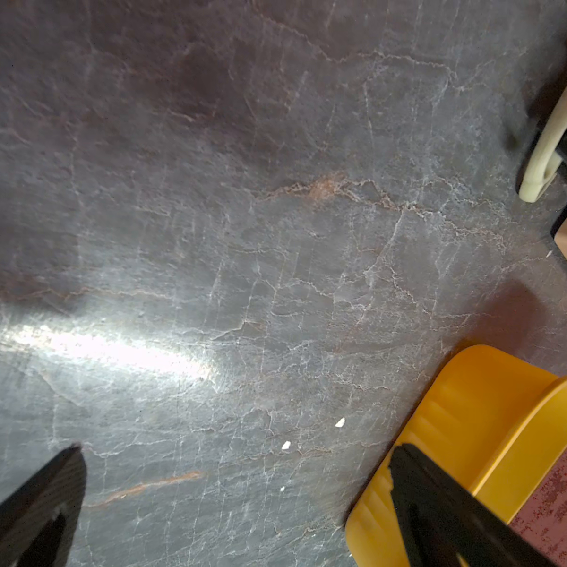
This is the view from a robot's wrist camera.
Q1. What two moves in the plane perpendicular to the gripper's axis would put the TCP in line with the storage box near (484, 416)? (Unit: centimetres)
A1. Right 18.0 cm / down 9.9 cm.

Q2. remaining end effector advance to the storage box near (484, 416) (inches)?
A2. 4.0 in.

